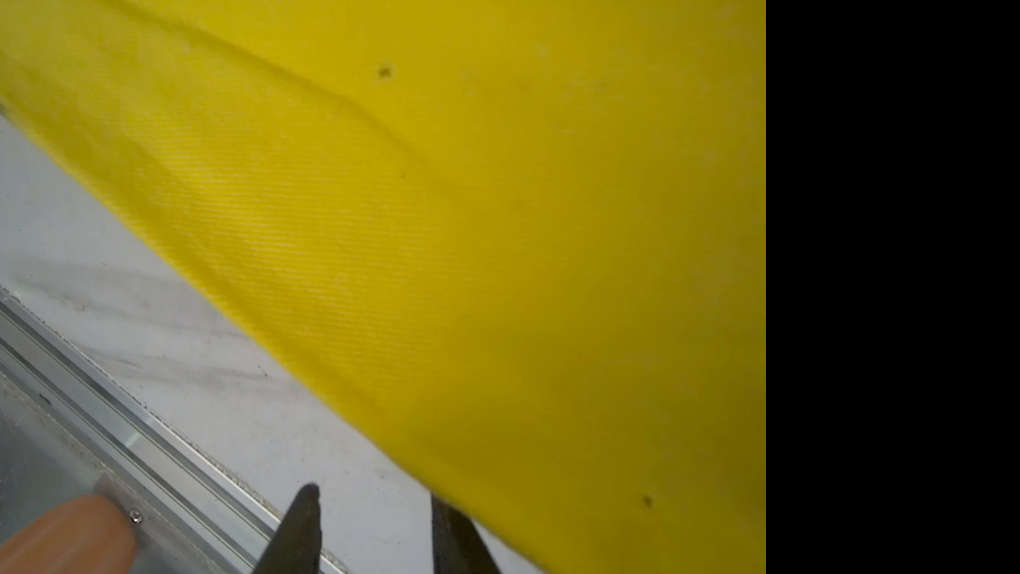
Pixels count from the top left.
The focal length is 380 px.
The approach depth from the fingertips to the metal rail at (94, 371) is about 88 mm.
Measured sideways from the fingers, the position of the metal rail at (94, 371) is 136 mm to the left.
